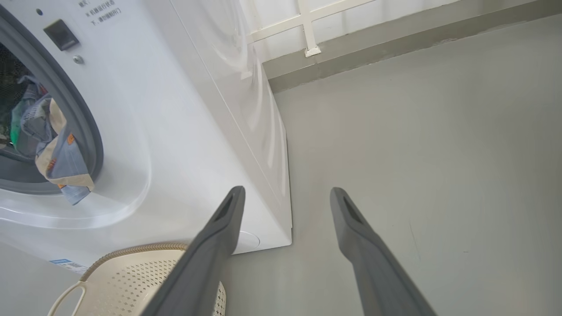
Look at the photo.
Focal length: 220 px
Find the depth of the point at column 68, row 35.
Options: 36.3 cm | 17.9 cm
17.9 cm

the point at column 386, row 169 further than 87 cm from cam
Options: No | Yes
No

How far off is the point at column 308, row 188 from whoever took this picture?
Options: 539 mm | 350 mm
539 mm

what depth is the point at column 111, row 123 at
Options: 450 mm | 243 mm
243 mm

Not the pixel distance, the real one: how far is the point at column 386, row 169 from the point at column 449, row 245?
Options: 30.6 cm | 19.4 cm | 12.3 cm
19.4 cm

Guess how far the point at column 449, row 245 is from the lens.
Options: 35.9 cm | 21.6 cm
35.9 cm

